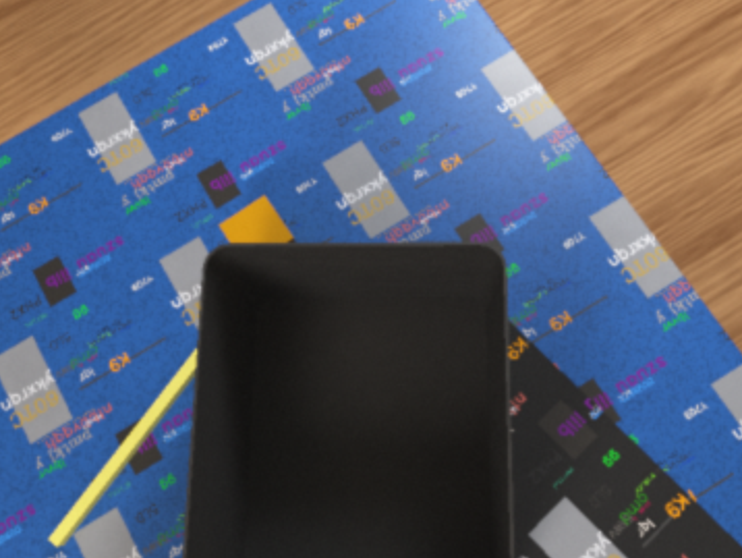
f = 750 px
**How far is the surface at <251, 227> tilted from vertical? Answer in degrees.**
90

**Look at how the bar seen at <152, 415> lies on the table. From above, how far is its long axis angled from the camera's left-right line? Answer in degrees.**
54

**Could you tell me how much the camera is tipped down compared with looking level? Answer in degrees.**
75

